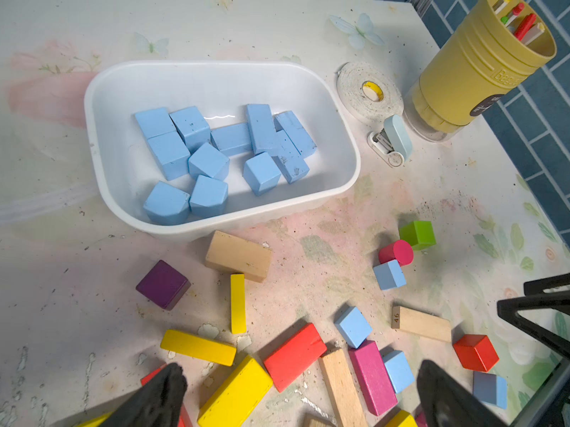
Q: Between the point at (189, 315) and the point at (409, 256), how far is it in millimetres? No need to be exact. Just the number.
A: 250
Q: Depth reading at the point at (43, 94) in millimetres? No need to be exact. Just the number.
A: 272
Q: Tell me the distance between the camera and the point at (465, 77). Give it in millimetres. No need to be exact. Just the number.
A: 318
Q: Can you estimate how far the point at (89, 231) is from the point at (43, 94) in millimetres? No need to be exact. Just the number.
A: 152
